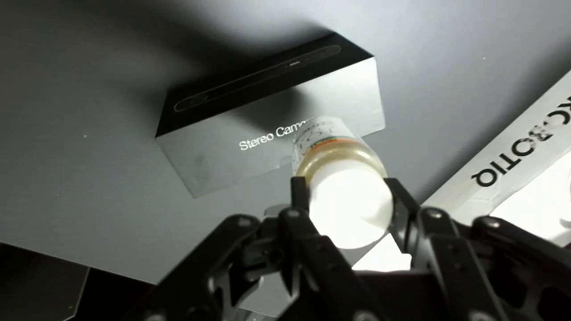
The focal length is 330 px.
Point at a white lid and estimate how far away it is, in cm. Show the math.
Location: (351, 196)
Edges: (350, 159), (351, 248)
Apparent size = sqrt((351 - 350)^2 + (248 - 159)^2) = 89 px
Actual size ≈ 4.2 cm
Distance from the camera = focal length * actual size / apparent size = 330 * 4.2 / 89 = 15.6 cm
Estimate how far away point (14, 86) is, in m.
0.33
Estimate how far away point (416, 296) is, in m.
0.09
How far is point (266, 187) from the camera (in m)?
0.46
